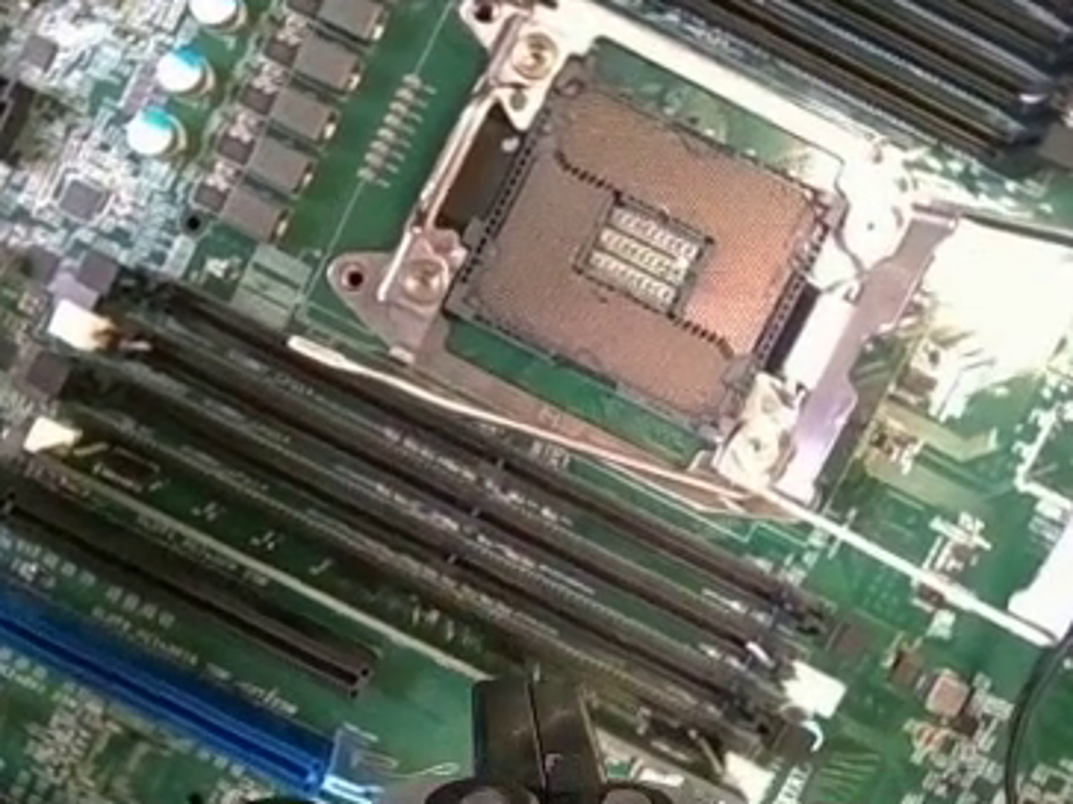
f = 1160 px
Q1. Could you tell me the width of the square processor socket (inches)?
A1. 2.3 inches

